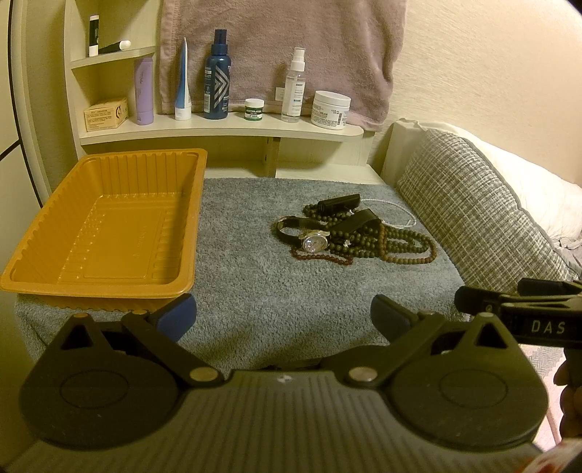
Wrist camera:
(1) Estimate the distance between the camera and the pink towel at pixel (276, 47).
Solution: 0.38 m
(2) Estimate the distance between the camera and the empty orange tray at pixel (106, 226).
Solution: 0.32 m
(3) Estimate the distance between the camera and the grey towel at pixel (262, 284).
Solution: 0.29 m
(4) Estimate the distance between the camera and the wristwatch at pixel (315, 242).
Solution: 0.33 m
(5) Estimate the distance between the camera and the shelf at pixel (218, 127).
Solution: 0.38 m
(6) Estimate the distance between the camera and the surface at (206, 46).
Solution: 0.35 m
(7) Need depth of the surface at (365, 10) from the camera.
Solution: 0.34 m
